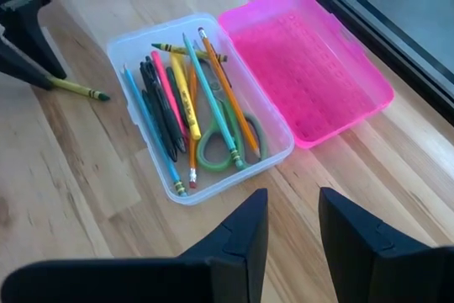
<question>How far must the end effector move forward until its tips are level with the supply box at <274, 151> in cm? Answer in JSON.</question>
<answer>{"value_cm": 19.0}</answer>
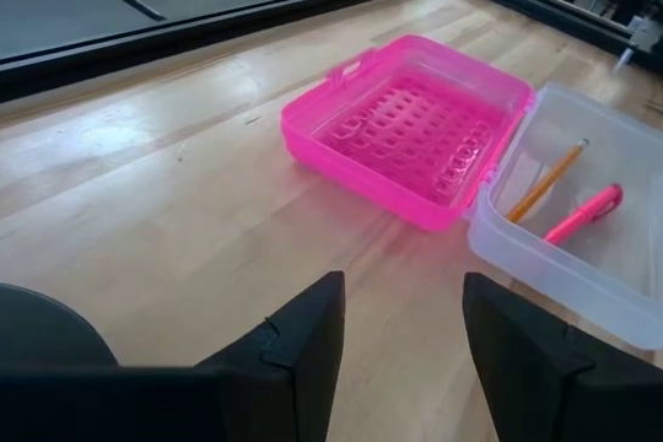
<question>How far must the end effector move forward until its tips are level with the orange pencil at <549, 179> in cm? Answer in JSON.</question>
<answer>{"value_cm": 19.1}</answer>
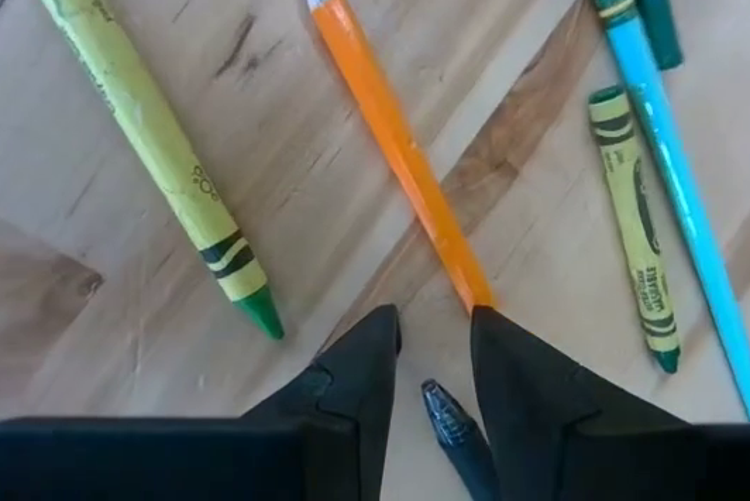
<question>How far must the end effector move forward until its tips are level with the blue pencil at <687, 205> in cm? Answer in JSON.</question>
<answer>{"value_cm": 1.6}</answer>
